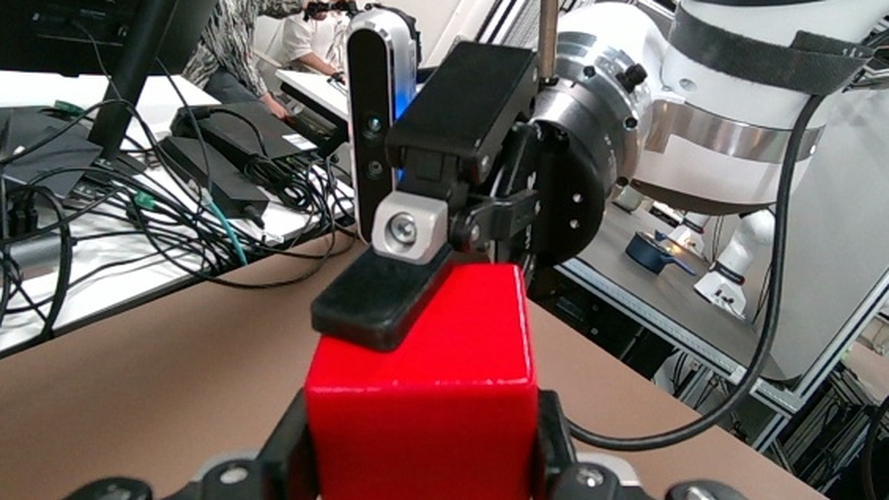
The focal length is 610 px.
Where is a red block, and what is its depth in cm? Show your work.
Pixel: (423, 428)
Opposite edges: (306, 402), (536, 402)
Size in the image = 536 - 306 = 230 px
Physical size ≈ 4.8 cm
Distance from the camera = focal length × physical size / size in the image = 610 × 4.8 / 230 = 12.7 cm
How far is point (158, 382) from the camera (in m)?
0.556
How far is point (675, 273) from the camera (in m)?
2.571
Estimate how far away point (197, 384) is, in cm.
58.0
